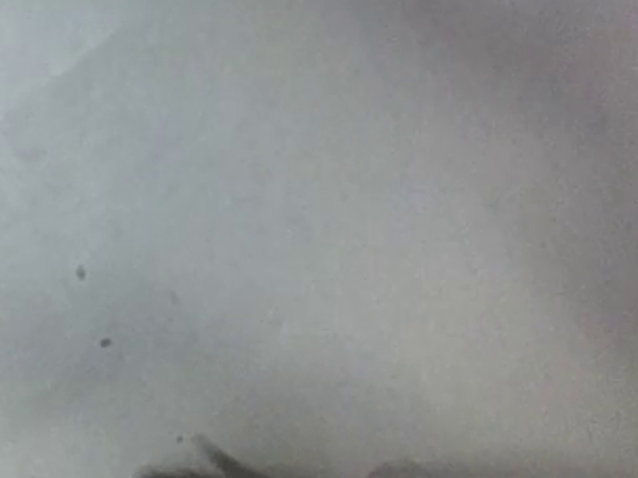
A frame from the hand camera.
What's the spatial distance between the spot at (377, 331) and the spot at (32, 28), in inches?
Roughly 2.6 in in a straight line.
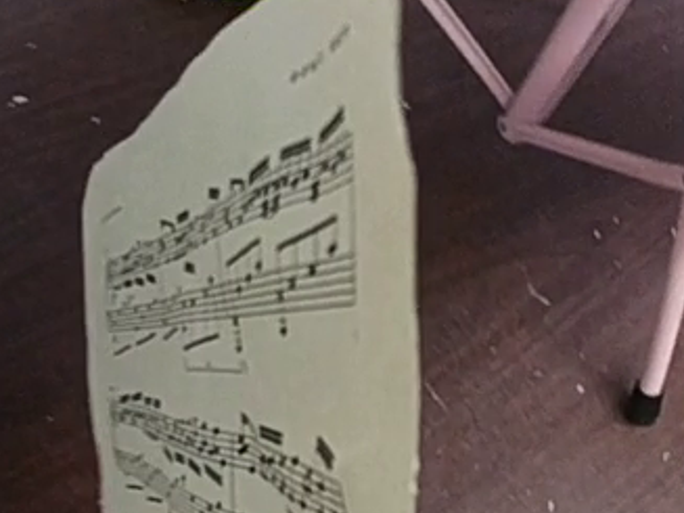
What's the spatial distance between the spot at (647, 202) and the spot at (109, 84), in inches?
Roughly 14.6 in in a straight line.
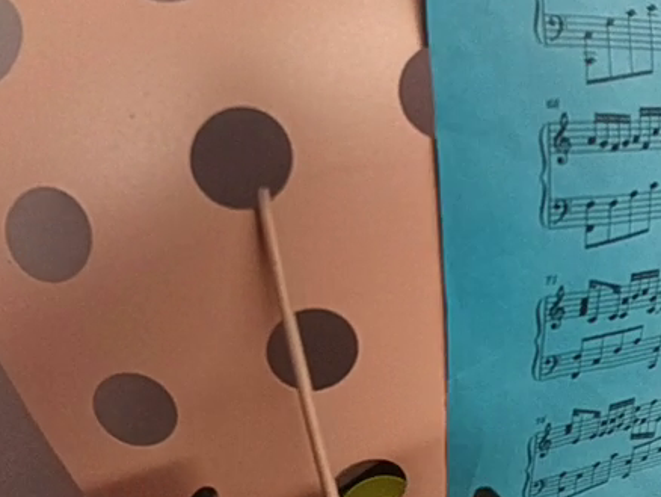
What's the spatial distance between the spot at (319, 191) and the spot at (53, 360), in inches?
Roughly 2.8 in in a straight line.
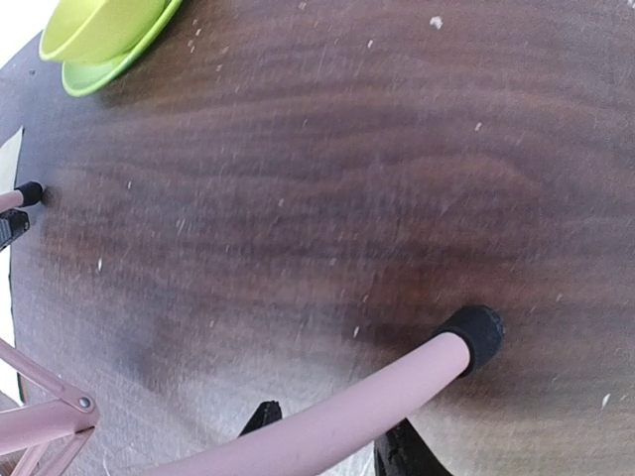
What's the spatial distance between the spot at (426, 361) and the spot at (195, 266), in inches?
Roughly 4.5 in in a straight line.
